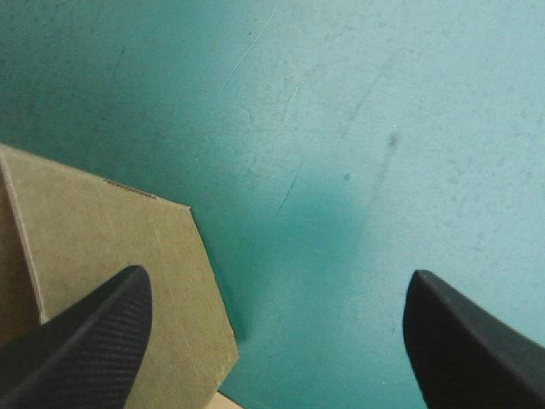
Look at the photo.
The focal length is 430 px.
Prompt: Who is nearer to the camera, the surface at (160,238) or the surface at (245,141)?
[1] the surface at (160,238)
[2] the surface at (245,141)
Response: 1

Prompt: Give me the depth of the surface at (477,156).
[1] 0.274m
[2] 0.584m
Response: 1

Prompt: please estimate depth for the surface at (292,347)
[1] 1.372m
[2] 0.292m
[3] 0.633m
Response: 2

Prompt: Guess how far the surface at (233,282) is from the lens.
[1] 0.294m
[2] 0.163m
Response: 1

